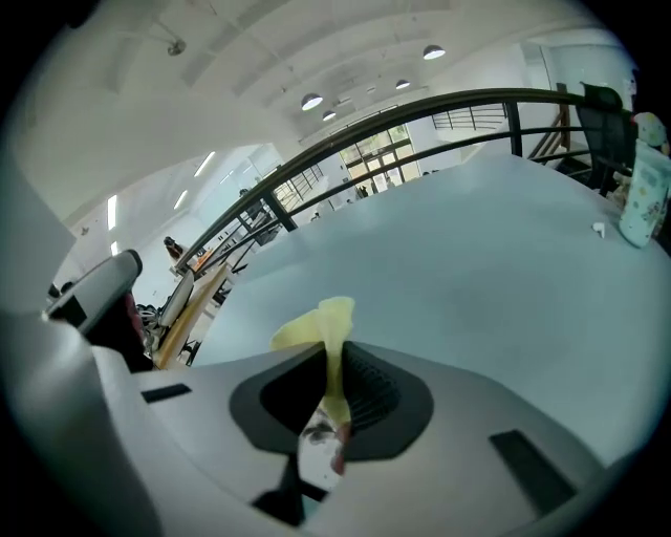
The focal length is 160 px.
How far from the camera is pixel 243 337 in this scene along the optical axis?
0.323 m

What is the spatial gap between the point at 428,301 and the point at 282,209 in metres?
0.879

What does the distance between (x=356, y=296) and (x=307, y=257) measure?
0.232 meters

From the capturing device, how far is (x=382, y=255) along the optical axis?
30.9cm

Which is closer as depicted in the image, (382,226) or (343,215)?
(382,226)

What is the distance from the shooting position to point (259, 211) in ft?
10.770

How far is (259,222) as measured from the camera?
3.024 meters

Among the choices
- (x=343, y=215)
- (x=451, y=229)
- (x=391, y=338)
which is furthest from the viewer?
(x=343, y=215)

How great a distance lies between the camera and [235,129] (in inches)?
98.41

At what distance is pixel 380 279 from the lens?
0.876 feet

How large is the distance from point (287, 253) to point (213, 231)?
0.886m

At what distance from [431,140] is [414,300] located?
27.207 ft

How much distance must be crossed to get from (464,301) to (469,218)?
0.196 meters

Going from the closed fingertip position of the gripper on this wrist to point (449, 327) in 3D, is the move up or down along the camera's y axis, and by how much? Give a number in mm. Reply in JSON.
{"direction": "down", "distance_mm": 29}

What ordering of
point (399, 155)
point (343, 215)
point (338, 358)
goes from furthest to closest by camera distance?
point (399, 155)
point (343, 215)
point (338, 358)

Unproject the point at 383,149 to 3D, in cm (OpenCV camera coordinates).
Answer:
(220.7, -499.3, 598.8)

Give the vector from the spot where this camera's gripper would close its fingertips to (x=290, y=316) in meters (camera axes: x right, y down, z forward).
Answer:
(-0.082, 0.062, 0.198)

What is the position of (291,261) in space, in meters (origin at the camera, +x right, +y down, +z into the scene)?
(-0.133, 0.004, 0.483)

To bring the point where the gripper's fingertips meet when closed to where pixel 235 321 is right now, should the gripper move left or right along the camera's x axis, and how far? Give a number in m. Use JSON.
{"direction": "left", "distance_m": 0.277}

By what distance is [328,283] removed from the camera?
1.063 ft

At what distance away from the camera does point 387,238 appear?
0.341 m

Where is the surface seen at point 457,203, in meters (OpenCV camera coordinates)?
(0.294, -0.134, 0.303)

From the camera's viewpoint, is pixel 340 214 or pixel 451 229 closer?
pixel 451 229

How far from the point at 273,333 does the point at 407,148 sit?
27.667 ft

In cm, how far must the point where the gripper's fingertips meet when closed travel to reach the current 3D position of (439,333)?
15.0

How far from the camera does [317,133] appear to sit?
5513 millimetres

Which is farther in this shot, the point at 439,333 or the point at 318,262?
the point at 318,262
